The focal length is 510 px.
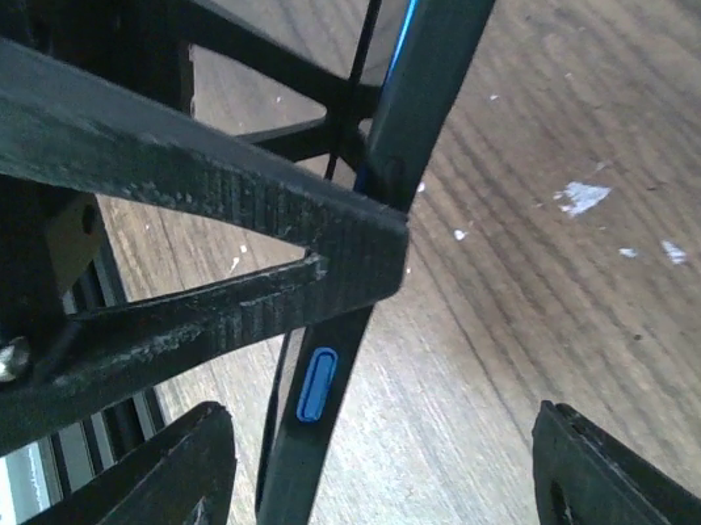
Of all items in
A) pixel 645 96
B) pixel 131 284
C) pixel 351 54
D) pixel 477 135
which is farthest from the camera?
pixel 131 284

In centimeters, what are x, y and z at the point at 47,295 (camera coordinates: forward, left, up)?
(8.6, 4.9, -0.5)

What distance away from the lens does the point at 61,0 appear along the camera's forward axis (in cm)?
11.2

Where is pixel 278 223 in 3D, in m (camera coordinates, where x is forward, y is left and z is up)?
(0.079, 0.011, 0.006)

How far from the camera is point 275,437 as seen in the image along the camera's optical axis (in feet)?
0.372

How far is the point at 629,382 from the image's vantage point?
7.91 inches

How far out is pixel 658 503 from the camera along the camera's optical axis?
6.1 centimetres

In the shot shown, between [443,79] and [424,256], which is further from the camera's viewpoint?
[424,256]

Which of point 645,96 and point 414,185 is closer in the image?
point 414,185

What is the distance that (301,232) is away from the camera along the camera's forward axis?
0.264ft

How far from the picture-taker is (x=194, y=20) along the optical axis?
0.142 m

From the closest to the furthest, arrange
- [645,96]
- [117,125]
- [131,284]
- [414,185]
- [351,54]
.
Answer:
[117,125], [414,185], [645,96], [351,54], [131,284]

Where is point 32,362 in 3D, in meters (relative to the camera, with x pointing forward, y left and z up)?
(0.081, 0.049, -0.015)

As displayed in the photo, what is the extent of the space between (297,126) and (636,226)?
149 millimetres

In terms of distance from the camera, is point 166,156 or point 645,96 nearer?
point 166,156

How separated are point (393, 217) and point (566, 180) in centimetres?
16.9

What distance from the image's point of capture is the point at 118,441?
0.318 m

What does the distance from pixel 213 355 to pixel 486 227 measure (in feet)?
0.576

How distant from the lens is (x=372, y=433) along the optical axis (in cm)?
24.6

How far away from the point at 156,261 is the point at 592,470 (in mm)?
305

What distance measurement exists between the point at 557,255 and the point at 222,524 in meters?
0.181

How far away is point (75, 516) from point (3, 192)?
1.76 inches

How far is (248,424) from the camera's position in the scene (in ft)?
0.911
